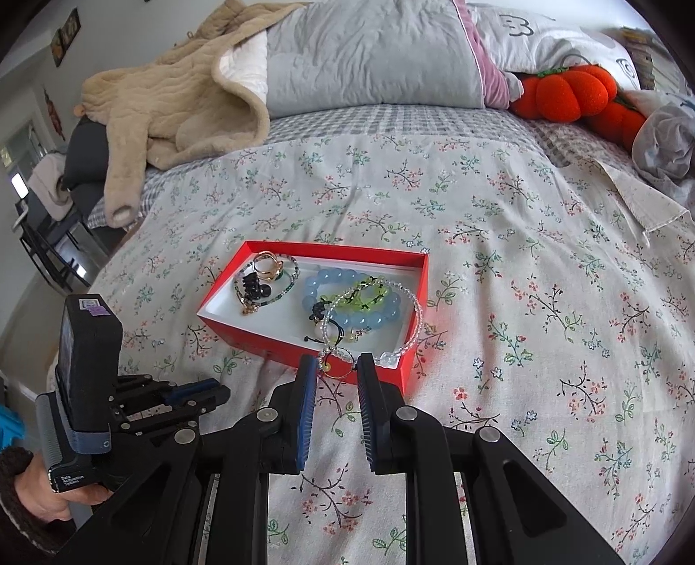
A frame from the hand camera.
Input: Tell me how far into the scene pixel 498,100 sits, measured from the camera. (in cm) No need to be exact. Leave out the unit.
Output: 49
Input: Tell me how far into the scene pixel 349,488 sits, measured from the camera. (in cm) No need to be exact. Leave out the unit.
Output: 15
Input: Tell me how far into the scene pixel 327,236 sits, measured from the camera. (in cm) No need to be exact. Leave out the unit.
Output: 32
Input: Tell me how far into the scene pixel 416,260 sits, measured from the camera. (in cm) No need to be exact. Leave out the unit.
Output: 20
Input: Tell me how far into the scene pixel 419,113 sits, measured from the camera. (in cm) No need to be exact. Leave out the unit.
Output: 53
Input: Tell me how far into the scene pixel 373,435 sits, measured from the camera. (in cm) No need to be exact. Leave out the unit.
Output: 7
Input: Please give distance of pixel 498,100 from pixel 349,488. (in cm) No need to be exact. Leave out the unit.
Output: 78
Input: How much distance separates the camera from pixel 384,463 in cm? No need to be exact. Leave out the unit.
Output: 6
